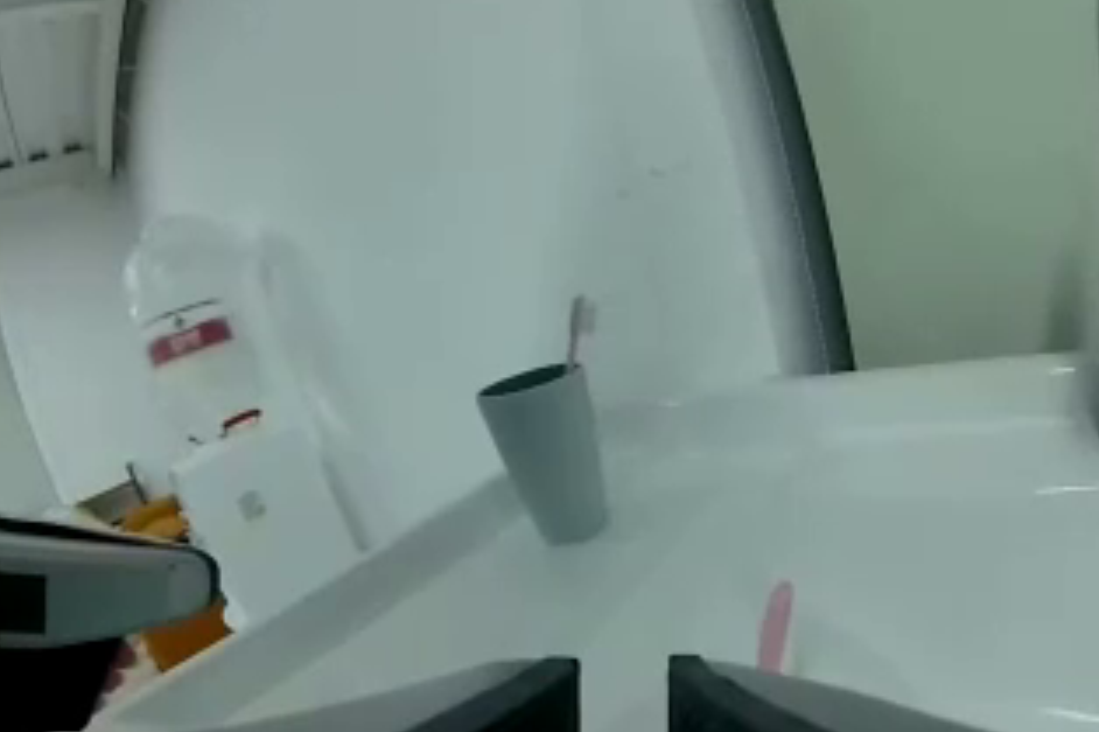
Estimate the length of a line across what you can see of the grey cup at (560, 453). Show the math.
True size ≈ 6.6 cm
Opposite edges: (508, 471), (598, 441)
Size in the image = √((598 - 508)² + (471 - 441)²) = 95 px
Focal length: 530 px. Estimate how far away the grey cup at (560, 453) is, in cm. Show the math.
Depth = focal length × true size / size in the image = 530 × 6.6 / 95 = 36.8 cm
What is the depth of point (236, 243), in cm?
107.5
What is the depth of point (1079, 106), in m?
0.300
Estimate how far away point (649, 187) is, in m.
0.441
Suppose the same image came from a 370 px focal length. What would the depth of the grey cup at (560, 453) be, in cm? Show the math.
Depth = focal length × true size / size in the image = 370 × 6.6 / 95 = 25.7 cm
